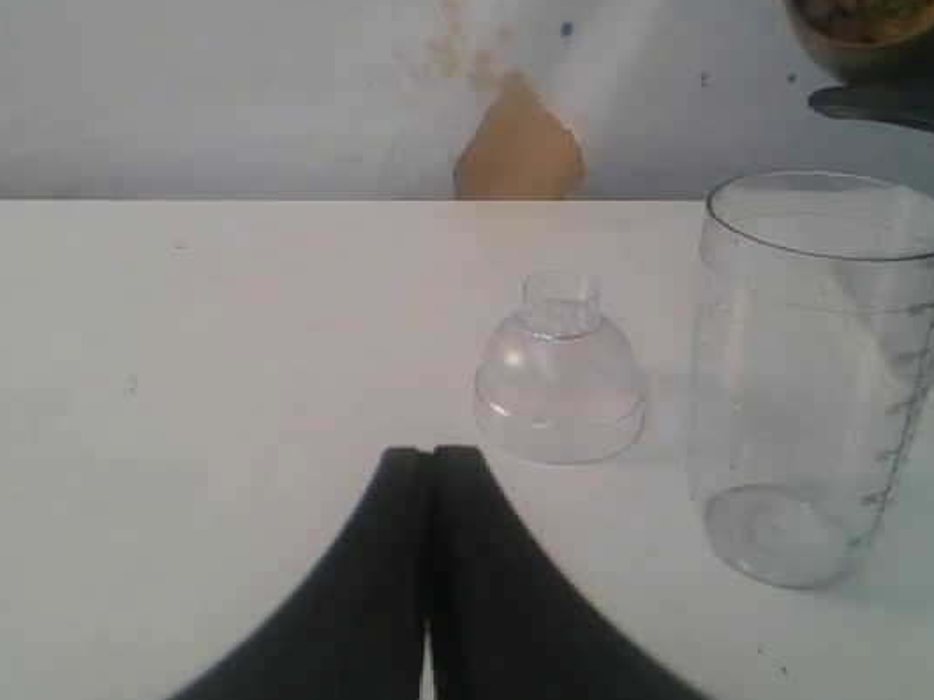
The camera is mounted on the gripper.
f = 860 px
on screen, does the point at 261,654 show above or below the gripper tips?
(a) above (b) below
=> (b) below
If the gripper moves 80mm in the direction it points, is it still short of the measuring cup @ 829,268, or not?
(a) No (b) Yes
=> (b) Yes
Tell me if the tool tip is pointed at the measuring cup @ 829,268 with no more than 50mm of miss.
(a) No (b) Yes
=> (a) No
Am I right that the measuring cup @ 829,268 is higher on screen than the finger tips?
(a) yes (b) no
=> (a) yes
